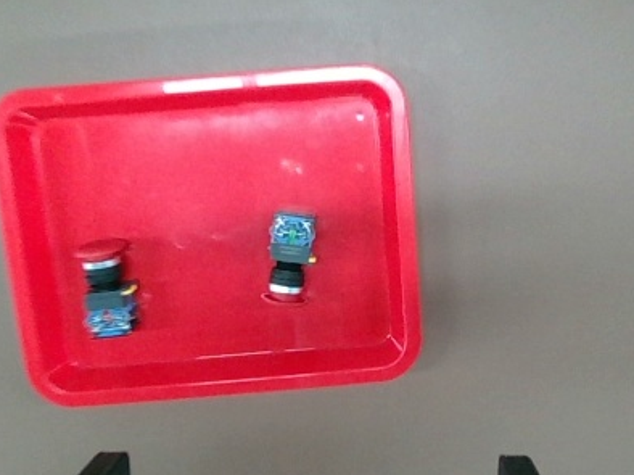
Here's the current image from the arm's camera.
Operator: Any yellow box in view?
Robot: Nope.
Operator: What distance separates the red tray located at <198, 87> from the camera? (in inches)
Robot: 19.4 inches.
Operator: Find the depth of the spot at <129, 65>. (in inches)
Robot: 20.4 inches.
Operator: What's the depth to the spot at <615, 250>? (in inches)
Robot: 21.2 inches.
